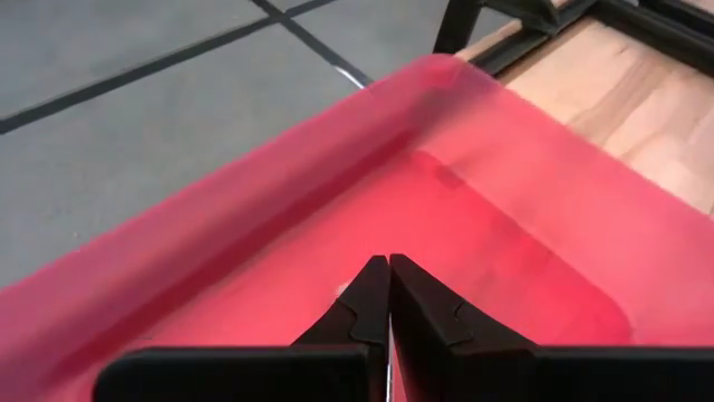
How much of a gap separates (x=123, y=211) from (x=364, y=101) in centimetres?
109.7

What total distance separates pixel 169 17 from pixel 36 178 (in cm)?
89.7

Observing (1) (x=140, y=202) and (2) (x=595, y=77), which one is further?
(1) (x=140, y=202)

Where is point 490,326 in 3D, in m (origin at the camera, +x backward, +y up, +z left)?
(-0.063, -0.021, -0.023)

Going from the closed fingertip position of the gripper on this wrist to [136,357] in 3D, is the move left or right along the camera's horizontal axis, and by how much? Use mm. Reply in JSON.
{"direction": "left", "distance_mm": 31}

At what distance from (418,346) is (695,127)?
1.136 ft

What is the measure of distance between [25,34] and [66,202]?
2.912 ft

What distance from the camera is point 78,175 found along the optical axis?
42.95 inches

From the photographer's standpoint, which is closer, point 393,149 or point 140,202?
point 393,149

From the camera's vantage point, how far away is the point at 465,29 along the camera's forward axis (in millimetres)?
343

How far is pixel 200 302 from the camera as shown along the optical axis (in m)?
0.179

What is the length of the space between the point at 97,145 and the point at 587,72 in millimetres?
1345

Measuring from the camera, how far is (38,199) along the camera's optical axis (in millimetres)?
1037

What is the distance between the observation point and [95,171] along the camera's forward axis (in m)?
1.103

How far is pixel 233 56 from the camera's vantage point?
146.8cm

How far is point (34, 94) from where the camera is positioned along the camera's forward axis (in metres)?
1.245

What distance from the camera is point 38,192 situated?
1.048 m

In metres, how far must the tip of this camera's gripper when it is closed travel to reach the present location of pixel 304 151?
0.095

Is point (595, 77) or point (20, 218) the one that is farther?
point (20, 218)

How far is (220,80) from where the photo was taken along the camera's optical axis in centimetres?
138.0

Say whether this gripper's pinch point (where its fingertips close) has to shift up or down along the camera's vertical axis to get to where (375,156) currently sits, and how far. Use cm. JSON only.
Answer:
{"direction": "up", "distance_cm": 4.9}

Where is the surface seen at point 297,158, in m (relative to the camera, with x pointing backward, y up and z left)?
(-0.183, 0.024, 0.032)

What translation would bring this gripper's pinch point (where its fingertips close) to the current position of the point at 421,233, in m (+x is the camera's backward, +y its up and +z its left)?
(-0.102, 0.002, -0.026)

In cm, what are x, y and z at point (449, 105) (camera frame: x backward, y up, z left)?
(-21.8, 6.0, -5.4)

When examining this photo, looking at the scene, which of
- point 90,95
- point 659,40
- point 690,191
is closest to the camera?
point 690,191

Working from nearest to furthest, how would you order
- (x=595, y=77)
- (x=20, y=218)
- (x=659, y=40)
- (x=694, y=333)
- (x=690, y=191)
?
(x=694, y=333) < (x=690, y=191) < (x=595, y=77) < (x=659, y=40) < (x=20, y=218)

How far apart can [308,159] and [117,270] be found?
3.85 inches
